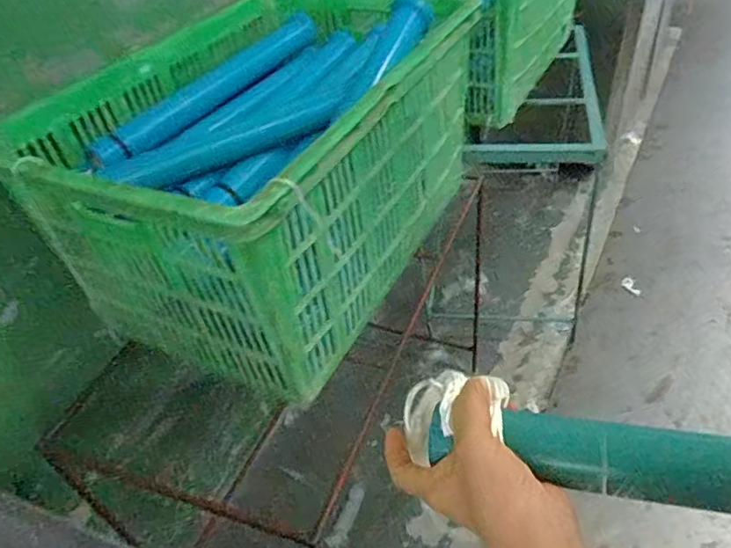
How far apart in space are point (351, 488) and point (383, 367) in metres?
0.383

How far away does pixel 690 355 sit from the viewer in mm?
1477

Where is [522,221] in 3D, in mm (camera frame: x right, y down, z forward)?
(601, -202, 2085)

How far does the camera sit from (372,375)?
158.3cm

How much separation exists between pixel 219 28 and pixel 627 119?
2.065 metres

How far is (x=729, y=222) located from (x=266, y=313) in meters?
1.920

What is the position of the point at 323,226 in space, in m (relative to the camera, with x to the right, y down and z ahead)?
(-0.046, -0.053, 0.621)

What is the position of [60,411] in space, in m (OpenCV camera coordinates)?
(-0.493, 0.223, 0.932)

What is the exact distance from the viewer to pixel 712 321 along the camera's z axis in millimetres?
1572

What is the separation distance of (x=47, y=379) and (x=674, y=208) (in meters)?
1.998

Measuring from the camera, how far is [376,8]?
101.5cm

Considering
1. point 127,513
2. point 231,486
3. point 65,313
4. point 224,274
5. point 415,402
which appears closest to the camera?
point 415,402

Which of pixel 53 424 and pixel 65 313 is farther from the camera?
pixel 53 424

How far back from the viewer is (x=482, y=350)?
1.579 m

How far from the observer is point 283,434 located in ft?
4.683

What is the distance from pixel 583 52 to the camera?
1604 mm

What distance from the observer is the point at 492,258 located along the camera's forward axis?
6.588ft

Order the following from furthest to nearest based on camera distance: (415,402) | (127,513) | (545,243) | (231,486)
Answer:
1. (545,243)
2. (231,486)
3. (127,513)
4. (415,402)

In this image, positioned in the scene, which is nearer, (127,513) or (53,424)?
(53,424)

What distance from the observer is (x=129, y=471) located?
3.665ft

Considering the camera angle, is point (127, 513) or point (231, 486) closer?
point (127, 513)

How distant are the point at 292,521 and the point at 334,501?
0.347 ft

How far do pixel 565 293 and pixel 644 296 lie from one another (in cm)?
24.4
